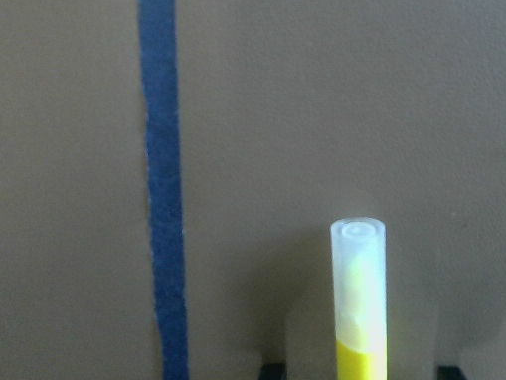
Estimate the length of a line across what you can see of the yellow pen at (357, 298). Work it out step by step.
Real span ~ 1.6 cm
Edge pixels: (334, 299), (386, 298)
Span in pixels = sqrt((386 - 334)**2 + (299 - 298)**2) = 52 px
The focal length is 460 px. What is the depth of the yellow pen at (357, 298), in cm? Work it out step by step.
Depth = focal length * real span / span in pixels = 460 * 1.6 / 52 = 14.2 cm
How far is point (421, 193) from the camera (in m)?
0.138
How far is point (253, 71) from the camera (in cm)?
12.9
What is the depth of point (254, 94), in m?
0.130
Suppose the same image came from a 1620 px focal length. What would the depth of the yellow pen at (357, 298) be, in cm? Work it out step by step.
Depth = focal length * real span / span in pixels = 1620 * 1.6 / 52 = 49.8 cm
